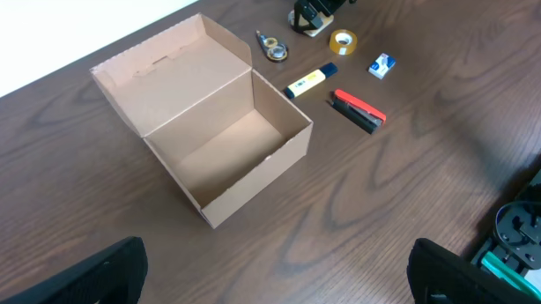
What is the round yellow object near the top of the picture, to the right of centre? It is a roll of yellow tape.
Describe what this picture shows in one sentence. An open, empty cardboard box sits on a brown wooden table beside a few small office supplies, with dark gripper parts showing at the bottom edge.
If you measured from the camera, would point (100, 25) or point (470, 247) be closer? Checking point (100, 25) against point (470, 247), the one with less depth is point (470, 247).
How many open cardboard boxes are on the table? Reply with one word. One
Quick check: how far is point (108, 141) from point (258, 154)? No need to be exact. Between point (108, 141) and point (258, 154), the distance is 261 mm.
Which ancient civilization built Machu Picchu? The Inca
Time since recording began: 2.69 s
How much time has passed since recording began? 2.69 seconds
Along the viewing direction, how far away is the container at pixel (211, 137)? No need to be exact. Seen from the camera, the container at pixel (211, 137) lies at a depth of 497 mm.
